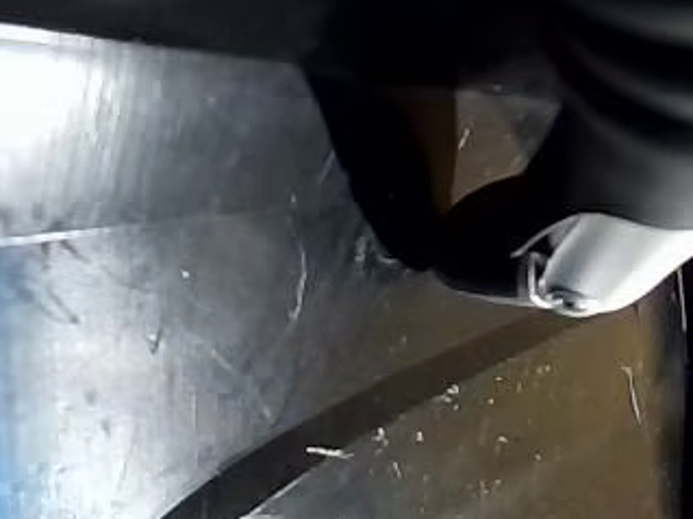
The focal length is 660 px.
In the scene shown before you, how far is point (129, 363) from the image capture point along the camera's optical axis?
0.081 metres

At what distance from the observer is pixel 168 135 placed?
8.5 centimetres

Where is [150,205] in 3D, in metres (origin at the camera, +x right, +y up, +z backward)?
(-0.025, 0.007, -0.085)

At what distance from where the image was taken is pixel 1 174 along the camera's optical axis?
0.229 ft

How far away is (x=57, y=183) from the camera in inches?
2.93

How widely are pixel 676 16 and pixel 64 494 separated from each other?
82 mm

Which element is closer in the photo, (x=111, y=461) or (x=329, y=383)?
(x=111, y=461)

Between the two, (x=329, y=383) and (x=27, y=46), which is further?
(x=329, y=383)

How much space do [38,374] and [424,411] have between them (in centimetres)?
7.1

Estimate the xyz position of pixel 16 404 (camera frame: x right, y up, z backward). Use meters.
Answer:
(-0.038, -0.017, -0.071)

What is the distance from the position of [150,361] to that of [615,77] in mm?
64

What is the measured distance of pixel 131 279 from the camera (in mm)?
83

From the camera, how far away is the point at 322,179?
0.112 meters

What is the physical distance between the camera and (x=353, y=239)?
0.383ft

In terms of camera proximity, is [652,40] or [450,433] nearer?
[652,40]

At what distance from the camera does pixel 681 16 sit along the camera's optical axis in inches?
2.82

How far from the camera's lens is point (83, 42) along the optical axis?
0.247ft

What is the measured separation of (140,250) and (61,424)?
24 millimetres

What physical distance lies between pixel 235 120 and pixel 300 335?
3.4 cm

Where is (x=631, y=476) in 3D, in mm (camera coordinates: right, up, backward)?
(76, -59, -180)
